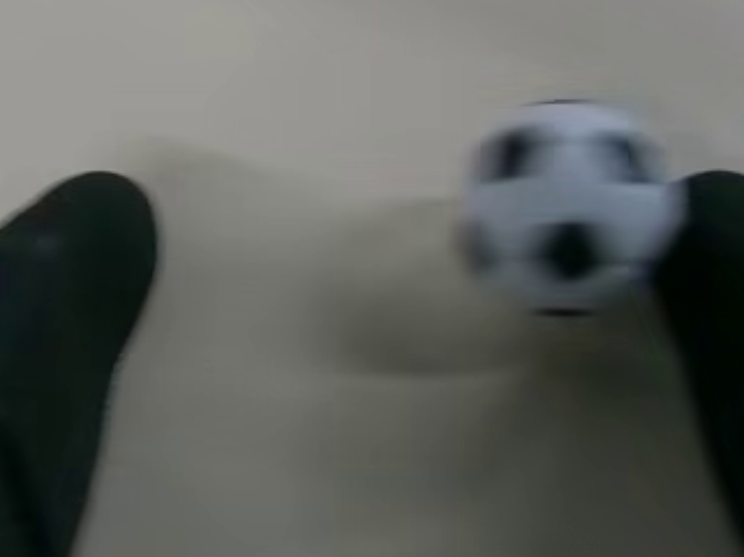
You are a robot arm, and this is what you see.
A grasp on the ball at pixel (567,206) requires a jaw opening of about 21 mm.
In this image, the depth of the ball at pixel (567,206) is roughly 89 mm.
